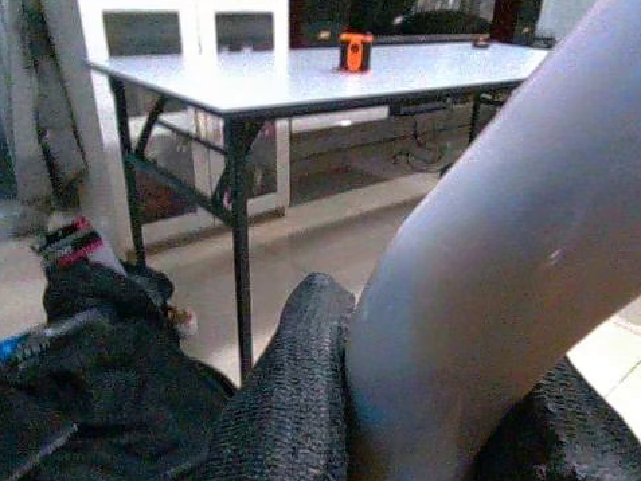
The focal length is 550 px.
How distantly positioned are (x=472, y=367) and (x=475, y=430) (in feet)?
0.034

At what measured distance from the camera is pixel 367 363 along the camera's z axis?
0.215 ft

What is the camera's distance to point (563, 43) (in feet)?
0.198

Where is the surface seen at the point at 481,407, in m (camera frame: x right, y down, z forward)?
(0.019, 0.019, 0.062)

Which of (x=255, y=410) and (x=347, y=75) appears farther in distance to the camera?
(x=347, y=75)

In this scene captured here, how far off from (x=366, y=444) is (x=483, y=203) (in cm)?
3.4

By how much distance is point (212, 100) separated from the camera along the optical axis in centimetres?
94.0

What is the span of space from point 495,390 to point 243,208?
965 mm

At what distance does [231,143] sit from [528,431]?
92.7 cm

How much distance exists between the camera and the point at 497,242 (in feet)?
0.181

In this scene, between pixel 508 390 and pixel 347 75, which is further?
pixel 347 75

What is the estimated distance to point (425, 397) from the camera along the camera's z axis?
0.062 meters

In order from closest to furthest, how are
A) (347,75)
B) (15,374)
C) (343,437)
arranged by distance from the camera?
(343,437) < (15,374) < (347,75)

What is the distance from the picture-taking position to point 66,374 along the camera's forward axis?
920mm

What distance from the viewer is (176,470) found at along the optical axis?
0.791 meters

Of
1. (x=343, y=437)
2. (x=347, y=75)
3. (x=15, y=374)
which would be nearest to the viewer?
(x=343, y=437)

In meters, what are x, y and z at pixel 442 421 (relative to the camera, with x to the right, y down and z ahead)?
(0.014, 0.021, 0.063)

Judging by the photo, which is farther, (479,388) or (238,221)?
(238,221)

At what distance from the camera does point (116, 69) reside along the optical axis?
118.1 cm

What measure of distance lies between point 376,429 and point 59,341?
112.8 cm

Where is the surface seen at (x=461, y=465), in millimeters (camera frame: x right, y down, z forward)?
(18, 29, 67)

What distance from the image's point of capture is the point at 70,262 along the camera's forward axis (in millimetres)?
1188
